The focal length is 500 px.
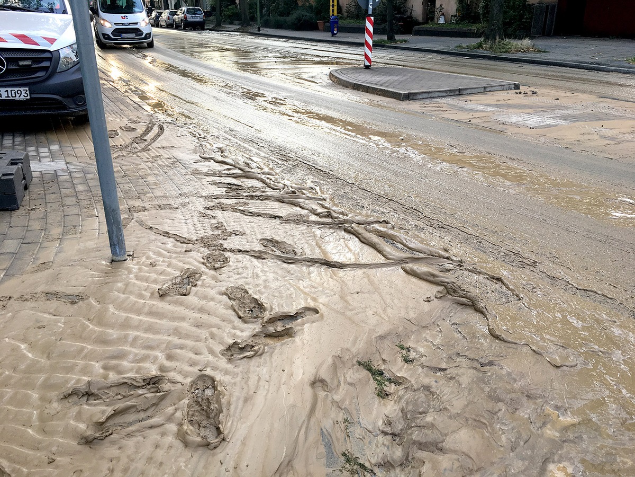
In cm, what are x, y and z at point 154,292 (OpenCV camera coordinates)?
(-106, 35, 324)

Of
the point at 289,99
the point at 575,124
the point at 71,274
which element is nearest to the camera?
the point at 71,274

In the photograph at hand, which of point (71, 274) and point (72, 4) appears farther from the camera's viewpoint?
point (71, 274)

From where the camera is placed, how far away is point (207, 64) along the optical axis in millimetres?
15445

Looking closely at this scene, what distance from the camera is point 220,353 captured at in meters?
2.67

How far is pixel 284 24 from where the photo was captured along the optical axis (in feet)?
129

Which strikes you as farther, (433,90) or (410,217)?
(433,90)

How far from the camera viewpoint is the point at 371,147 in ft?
21.4

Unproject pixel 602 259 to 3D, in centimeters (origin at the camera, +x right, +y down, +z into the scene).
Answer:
(204, 15, 355)

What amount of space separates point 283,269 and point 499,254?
1594 millimetres

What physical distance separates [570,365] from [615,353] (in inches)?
11.5

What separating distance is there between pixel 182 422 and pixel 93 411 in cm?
42

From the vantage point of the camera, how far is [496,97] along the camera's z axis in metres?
9.92

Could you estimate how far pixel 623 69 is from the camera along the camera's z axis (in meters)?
14.0

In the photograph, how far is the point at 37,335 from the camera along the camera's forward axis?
2.79 meters

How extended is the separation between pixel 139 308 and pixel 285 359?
103 cm

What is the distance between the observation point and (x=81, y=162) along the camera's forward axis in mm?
6023

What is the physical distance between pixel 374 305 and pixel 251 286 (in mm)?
828

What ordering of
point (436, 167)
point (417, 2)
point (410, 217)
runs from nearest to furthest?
point (410, 217) → point (436, 167) → point (417, 2)

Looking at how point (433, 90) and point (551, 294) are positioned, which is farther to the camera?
point (433, 90)

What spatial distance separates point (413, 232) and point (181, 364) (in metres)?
2.20

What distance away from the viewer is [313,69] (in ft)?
48.4

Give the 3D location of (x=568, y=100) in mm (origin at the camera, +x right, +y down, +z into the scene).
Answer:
(4784, -2616, 9484)
